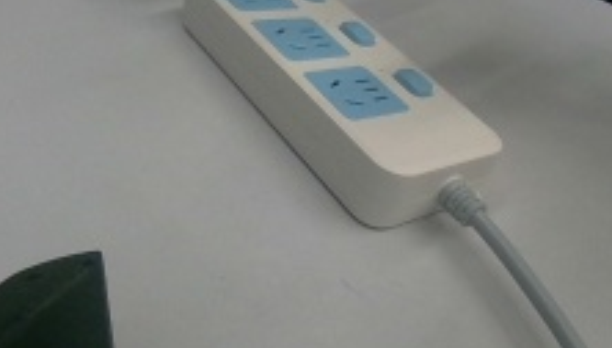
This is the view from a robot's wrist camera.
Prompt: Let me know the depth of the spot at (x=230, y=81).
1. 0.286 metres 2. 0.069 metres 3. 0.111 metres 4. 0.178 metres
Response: 1

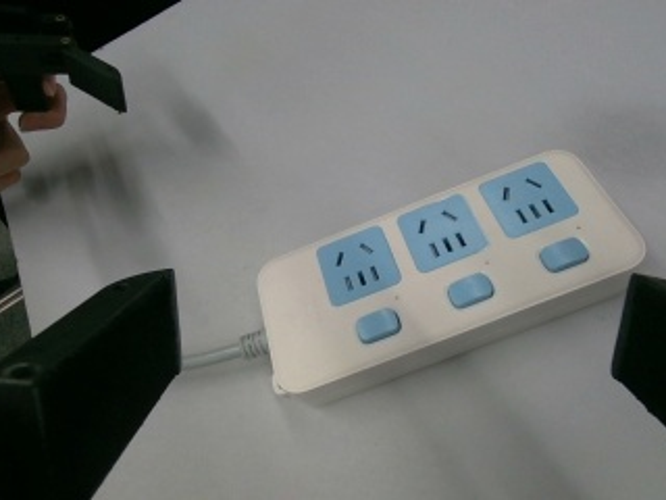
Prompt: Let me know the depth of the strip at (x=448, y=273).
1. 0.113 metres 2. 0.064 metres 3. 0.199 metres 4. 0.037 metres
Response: 3

